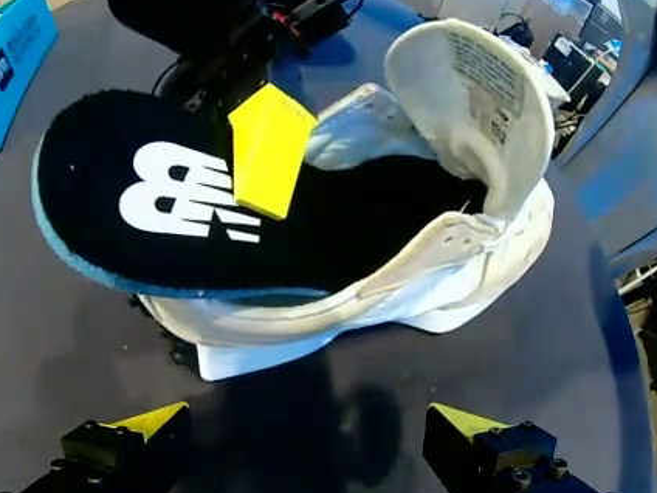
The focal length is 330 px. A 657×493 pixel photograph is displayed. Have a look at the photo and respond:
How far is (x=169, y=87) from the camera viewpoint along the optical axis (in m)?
0.15

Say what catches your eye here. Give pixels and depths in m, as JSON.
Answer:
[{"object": "shoe", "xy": [437, 262], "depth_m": 0.127}, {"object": "insole", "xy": [168, 210], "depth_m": 0.076}]

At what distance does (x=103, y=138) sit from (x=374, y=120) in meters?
0.12

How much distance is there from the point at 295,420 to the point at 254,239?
12.9 cm

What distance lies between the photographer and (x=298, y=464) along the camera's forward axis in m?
0.16

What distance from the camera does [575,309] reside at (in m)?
0.24

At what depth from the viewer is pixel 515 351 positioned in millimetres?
213

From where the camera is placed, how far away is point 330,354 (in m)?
0.19

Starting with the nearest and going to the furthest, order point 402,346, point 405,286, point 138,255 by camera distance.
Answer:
1. point 138,255
2. point 405,286
3. point 402,346

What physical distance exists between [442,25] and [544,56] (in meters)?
2.69

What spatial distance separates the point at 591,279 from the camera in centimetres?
25.9

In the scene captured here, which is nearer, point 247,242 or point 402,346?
point 247,242

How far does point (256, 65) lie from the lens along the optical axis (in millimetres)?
110

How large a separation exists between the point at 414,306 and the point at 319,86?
252 millimetres

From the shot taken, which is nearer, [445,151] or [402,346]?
[445,151]

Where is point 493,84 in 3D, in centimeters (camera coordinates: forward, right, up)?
(9.6, 5.9, 5.9)

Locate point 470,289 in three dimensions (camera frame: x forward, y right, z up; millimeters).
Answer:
(176, 82, -23)

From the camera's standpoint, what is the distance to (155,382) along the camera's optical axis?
0.17 meters
